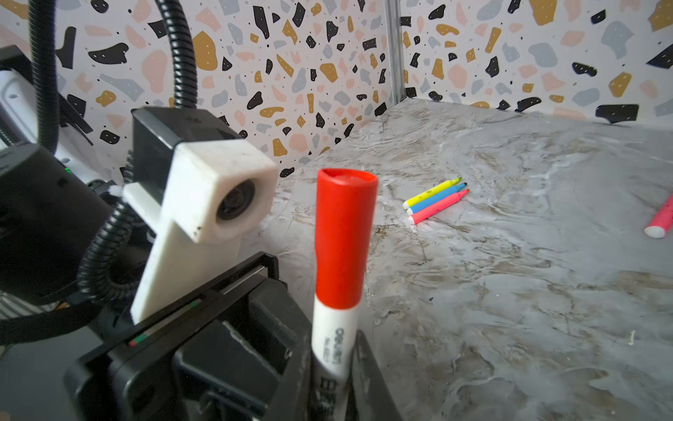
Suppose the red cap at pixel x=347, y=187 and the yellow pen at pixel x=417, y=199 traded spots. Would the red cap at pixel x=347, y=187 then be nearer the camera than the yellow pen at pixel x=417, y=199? no
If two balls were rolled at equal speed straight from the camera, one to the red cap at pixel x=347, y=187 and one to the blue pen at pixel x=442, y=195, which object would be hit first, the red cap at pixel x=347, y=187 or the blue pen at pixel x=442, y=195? the red cap
